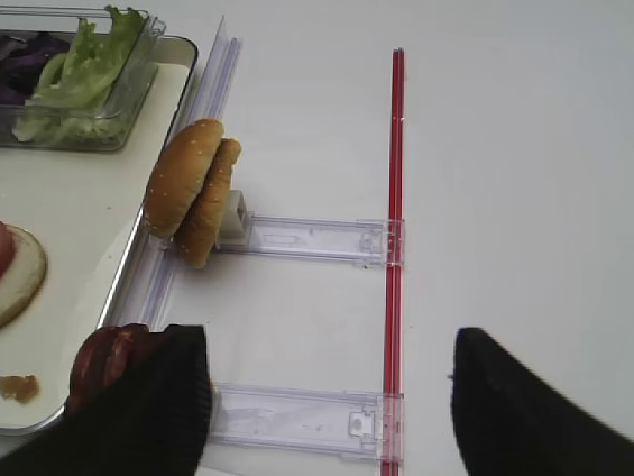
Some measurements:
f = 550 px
Camera distance of the meat patties @ [109, 357] in meters?
About 0.296 m.

Estimate depth: the surface at [249, 339]. Report lengths in meters.
The camera is 0.364 m from the surface at [249, 339].

Report the depth value at the surface at [246, 185]. Report lengths in meters.
Roughly 0.438 m from the viewpoint.

what's the real distance the surface at [177, 156] to the surface at [246, 185]
Report lengths in meters.
0.108 m or so.

From where the camera sits, does the surface at [145, 78] lie nearer than the surface at [177, 156]? Yes or no?
No

I want to know how far the surface at [145, 78] is from the meat patties @ [109, 357]. Report lengths in meters.
I'd say 0.285 m.

